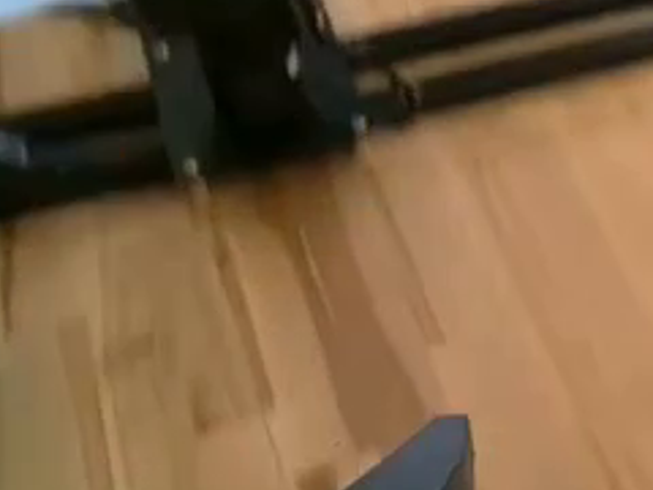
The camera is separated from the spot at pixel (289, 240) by twenty-two inches.
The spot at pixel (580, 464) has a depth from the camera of eighteen inches.
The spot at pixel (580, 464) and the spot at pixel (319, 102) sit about eleven inches from each other.
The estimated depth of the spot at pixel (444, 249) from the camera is twenty-one inches.
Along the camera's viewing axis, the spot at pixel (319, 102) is twenty-three inches out.
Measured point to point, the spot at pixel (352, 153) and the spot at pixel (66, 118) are seven inches apart.
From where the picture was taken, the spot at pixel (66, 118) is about twenty-five inches away.
